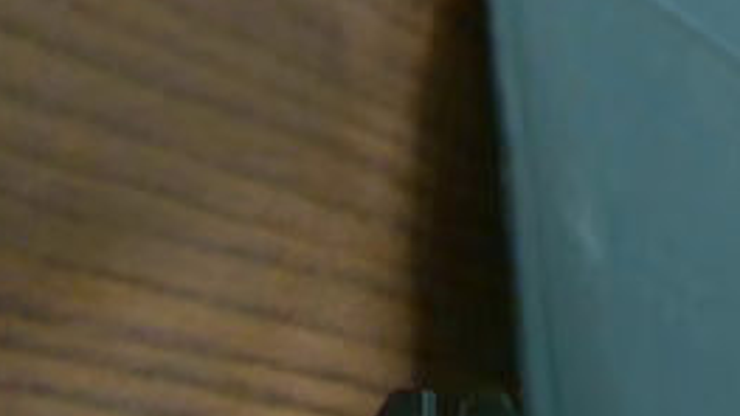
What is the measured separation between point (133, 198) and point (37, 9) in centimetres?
2.7

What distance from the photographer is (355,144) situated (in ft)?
0.473

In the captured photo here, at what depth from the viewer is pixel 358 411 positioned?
5.93 inches

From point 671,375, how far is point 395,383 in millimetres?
74

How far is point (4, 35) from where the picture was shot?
11.3cm

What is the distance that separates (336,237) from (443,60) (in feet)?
0.116

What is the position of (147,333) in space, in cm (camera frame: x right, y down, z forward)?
(-3.0, 1.7, 12.8)

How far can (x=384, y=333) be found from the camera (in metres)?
0.152

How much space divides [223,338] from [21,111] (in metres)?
0.043

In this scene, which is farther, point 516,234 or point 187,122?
point 516,234

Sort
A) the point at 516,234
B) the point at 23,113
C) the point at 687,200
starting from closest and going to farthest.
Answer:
1. the point at 23,113
2. the point at 516,234
3. the point at 687,200

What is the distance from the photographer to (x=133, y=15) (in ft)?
0.399

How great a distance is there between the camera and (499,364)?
16.9cm

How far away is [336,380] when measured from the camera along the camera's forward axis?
147 millimetres

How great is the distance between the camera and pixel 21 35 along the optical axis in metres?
0.114

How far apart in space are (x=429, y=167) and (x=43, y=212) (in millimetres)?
62

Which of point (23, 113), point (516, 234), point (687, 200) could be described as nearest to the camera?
point (23, 113)

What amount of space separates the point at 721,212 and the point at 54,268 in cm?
14.8

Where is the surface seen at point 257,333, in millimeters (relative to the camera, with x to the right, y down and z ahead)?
(-16, 18, 138)

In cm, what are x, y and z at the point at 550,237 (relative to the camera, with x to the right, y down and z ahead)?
(3.4, 0.5, 17.3)

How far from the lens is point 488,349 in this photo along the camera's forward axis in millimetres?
167

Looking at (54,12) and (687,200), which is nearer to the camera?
(54,12)
